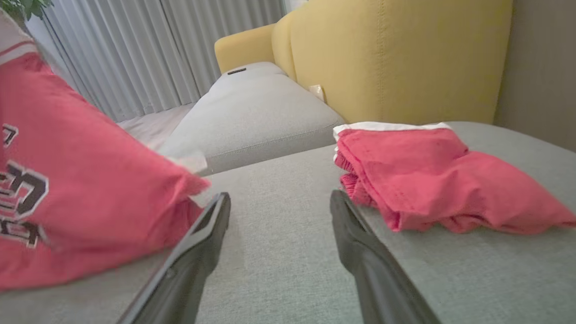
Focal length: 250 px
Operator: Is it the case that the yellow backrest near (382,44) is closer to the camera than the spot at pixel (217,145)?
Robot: Yep.
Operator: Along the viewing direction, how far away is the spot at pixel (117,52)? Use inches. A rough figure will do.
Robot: ~128 inches.
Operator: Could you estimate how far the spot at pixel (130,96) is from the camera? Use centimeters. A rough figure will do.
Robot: ~349 centimeters.
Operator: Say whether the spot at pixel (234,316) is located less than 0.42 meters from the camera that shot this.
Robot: Yep.
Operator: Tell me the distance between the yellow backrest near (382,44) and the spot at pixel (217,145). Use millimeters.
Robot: ~428 millimeters.
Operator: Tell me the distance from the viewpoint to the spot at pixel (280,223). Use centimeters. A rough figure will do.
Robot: ~25 centimeters.
